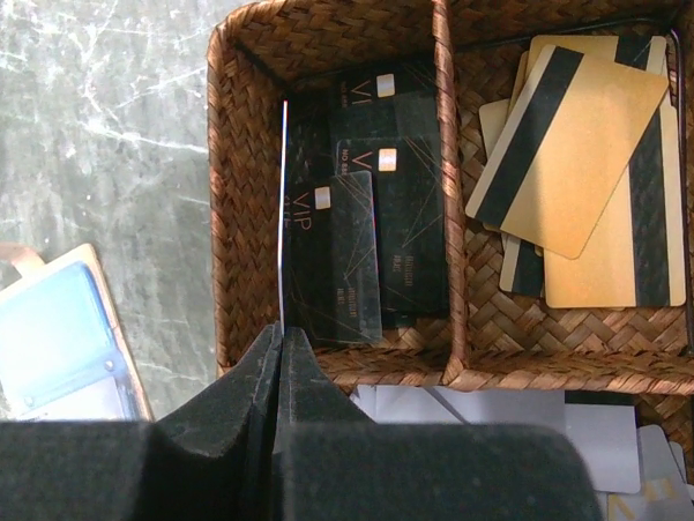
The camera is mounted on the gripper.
Measure the width of the card near <587, 95> from the image. Reply in plain English.
A grasp on the card near <587, 95> requires a jaw opening of about 0.053 metres.
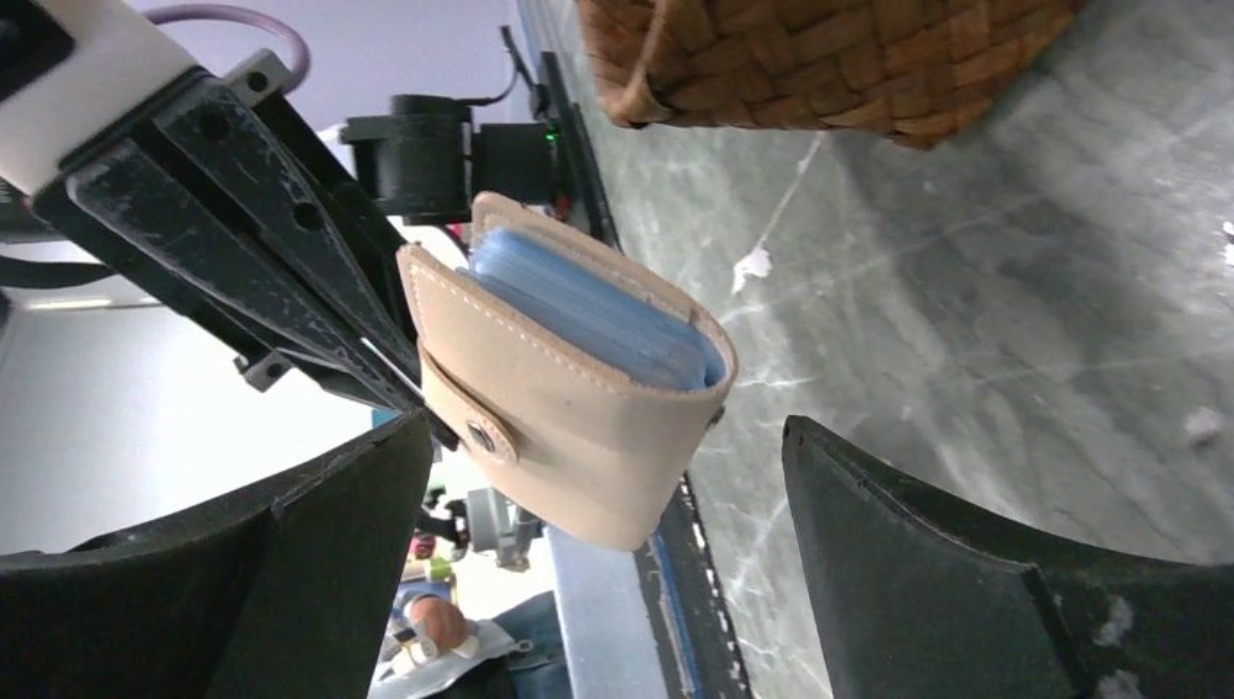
Measure the width of the card holder near <579, 436> from the image. Reply in plain English.
A grasp on the card holder near <579, 436> requires a jaw opening of about 0.075 metres.
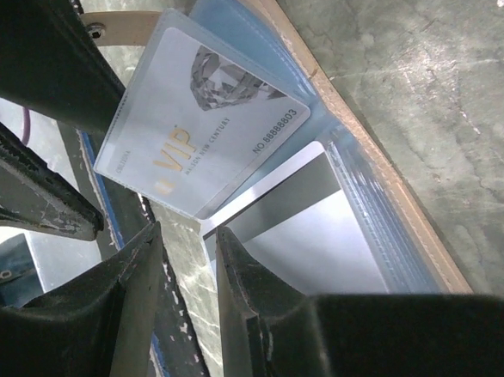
Measure the width of the white credit card near <205, 118> from the image. Reply in plain English.
A grasp on the white credit card near <205, 118> requires a jaw opening of about 0.054 metres.
